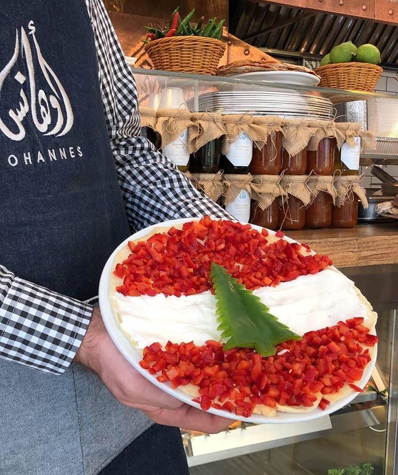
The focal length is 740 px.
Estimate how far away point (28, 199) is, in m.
1.271
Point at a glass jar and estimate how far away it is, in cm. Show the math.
Position in the image: (238, 156)
Opposite edges: (230, 173), (247, 135)
Span in the image = √((247 − 230)² + (173 − 135)²) = 42 px
Physical span ≈ 10.2 cm
Depth = focal length × physical span / span in the image = 740 × 10.2 / 42 = 179.7 cm
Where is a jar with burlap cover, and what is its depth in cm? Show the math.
Position in the image: (266, 200)
Opposite edges: (265, 227), (267, 174)
Span in the image = √((267 − 265)² + (227 − 174)²) = 53 px
Physical span ≈ 13.2 cm
Depth = focal length × physical span / span in the image = 740 × 13.2 / 53 = 184.3 cm
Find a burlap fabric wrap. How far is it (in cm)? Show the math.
Position in the image: (234, 129)
Opposite edges: (221, 152), (244, 114)
Span in the image = √((244 − 221)² + (152 − 114)²) = 44 px
Physical span ≈ 10.8 cm
Depth = focal length × physical span / span in the image = 740 × 10.8 / 44 = 181.6 cm
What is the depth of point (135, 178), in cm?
149.6
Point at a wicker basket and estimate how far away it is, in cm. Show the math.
Position in the image: (185, 54)
Opposite edges: (146, 52), (223, 54)
Span in the image = √((223 − 146)² + (54 − 52)²) = 77 px
Physical span ≈ 25.0 cm
Depth = focal length × physical span / span in the image = 740 × 25.0 / 77 = 240.3 cm
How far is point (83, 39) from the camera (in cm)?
137.1
